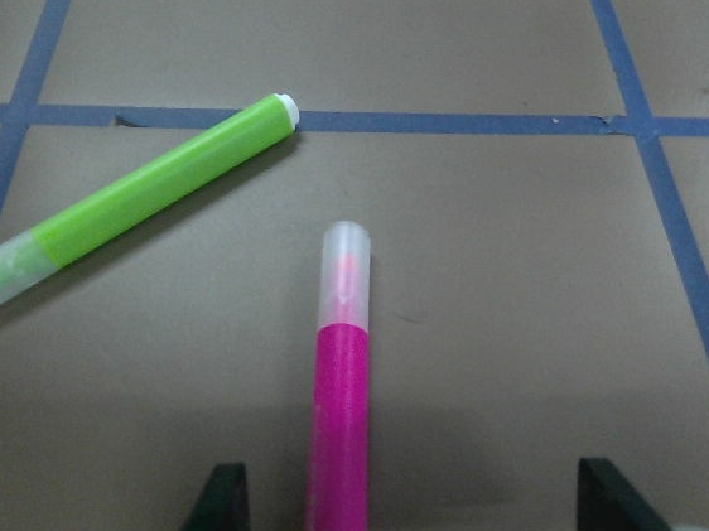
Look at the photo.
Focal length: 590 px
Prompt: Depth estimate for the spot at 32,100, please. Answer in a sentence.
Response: In camera coordinates, the spot at 32,100 has a depth of 23cm.

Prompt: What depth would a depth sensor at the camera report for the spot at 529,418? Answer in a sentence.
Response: The camera depth at the spot at 529,418 is 17cm.

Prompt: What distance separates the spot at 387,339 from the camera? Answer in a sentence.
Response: The z-distance from the camera to the spot at 387,339 is 18cm.

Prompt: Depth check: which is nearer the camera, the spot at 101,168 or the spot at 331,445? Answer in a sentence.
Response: Depth-wise, of the spot at 101,168 and the spot at 331,445, the nearer is the spot at 331,445.

